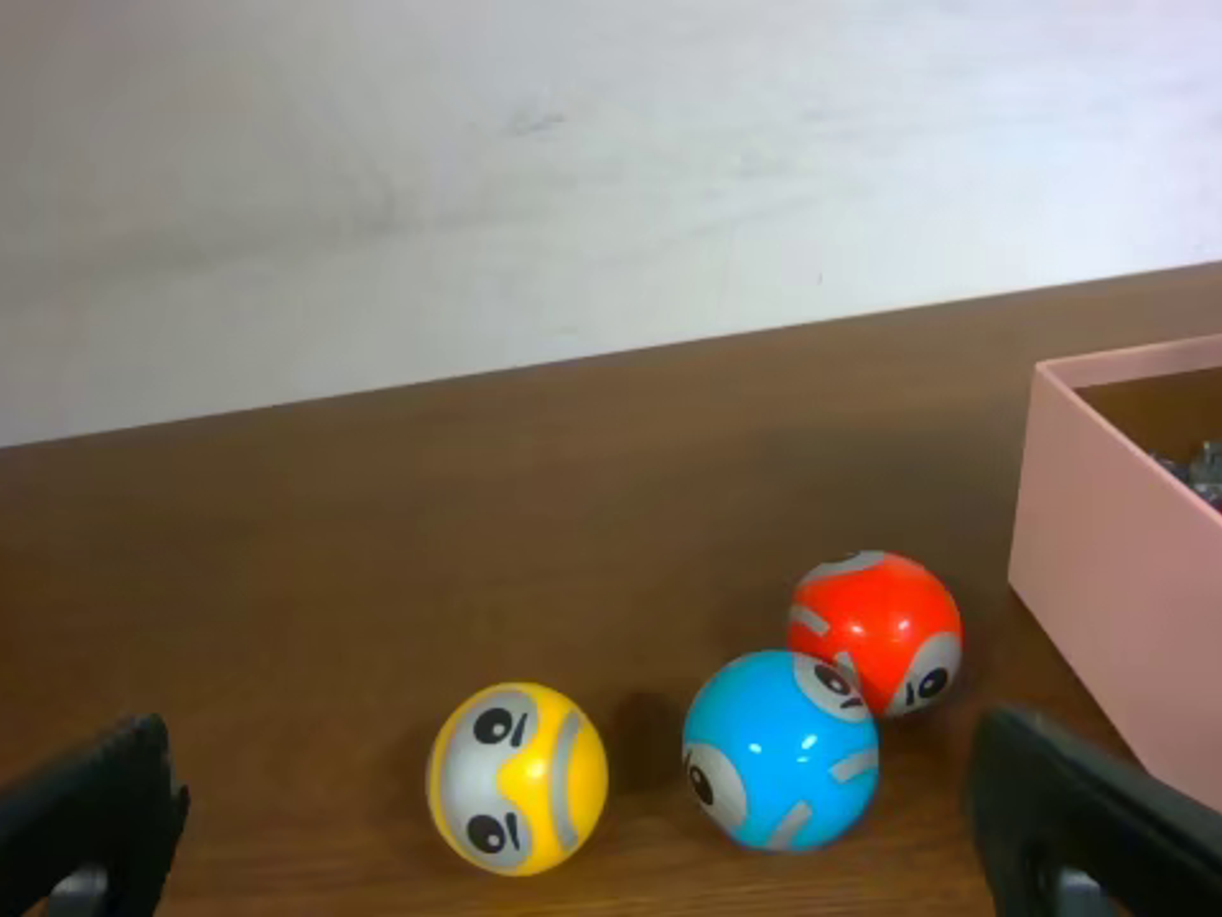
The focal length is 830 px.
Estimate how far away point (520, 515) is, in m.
0.455
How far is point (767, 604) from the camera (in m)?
0.360
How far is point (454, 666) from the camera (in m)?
0.359
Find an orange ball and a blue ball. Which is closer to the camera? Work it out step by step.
Orange ball: at (874, 620), depth ~ 27.2 cm
Blue ball: at (777, 752), depth ~ 23.3 cm
Comparison: 23.3 < 27.2
Closer to the camera: blue ball
